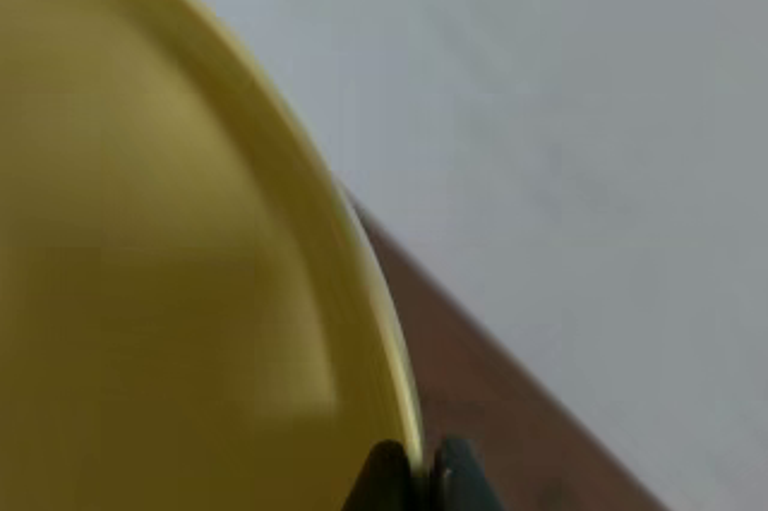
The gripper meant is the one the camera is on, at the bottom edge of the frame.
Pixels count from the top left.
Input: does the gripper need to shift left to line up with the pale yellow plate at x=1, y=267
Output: Yes.
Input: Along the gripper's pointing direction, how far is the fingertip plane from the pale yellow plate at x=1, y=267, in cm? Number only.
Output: 4.9
